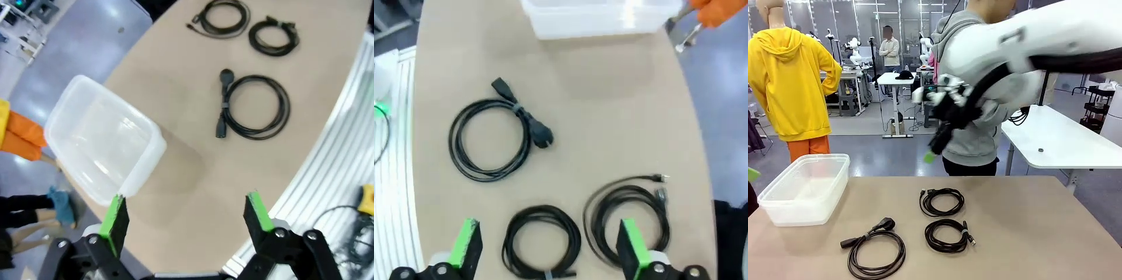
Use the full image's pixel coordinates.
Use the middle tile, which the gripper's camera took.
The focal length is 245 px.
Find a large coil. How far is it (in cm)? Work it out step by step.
Location: (491, 137)
Opposite edges: (458, 169), (524, 110)
Apparent size = sqrt((524 - 458)^2 + (169 - 110)^2) = 89 px
Actual size ≈ 16.3 cm
Distance = focal length * actual size / apparent size = 245 * 16.3 / 89 = 44.9 cm
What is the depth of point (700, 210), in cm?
41.3
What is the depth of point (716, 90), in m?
1.401
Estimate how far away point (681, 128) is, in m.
0.438
